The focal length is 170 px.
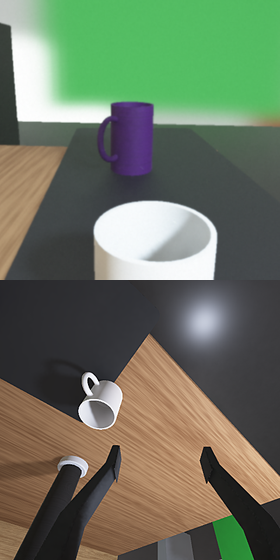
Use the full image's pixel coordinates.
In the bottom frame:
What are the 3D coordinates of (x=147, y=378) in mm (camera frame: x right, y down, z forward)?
(18, -93, 369)

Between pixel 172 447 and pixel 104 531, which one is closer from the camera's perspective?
pixel 172 447

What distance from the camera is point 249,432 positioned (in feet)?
4.680

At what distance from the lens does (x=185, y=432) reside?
453 mm

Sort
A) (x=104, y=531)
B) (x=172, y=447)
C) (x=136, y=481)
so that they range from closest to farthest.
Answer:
(x=172, y=447)
(x=136, y=481)
(x=104, y=531)

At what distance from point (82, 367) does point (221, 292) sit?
0.962m

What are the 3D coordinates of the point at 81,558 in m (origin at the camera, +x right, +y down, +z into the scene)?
(-0.328, 0.783, 0.971)

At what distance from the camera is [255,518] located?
94mm

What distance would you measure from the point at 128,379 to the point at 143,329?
10.4cm

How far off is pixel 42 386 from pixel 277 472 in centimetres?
226.2

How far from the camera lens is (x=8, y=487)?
0.672 m

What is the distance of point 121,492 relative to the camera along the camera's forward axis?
64.7 cm

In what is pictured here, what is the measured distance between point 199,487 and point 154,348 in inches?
20.06

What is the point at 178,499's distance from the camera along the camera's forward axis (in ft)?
2.150

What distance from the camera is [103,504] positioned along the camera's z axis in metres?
0.710

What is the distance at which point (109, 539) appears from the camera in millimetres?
941
